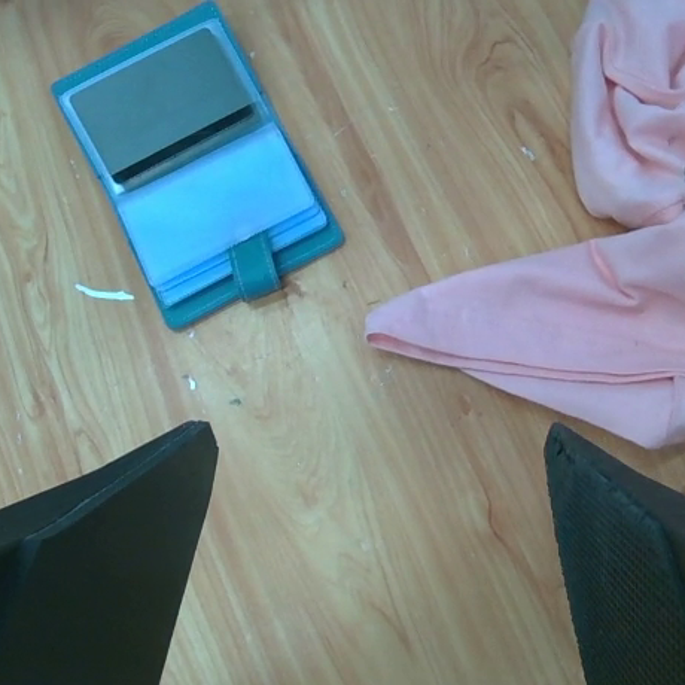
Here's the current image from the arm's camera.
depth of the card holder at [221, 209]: 33 centimetres
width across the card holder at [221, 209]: 10 centimetres
